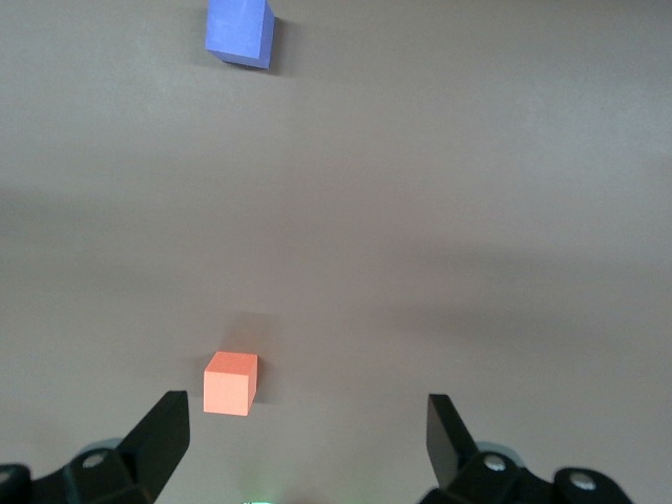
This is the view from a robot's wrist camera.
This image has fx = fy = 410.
Query: In the gripper's frame of reference, is the blue block located at 238,34 up or down from the jaws' axis, and how much, in centimeters?
Result: up by 26.3 centimeters
Query: What's the remaining forward stroke to the blue block located at 238,34, in centimeters?
Result: 30.4 centimeters
Query: depth of the orange block located at 229,377
Measure in centimeters.
Result: 54.4 centimeters
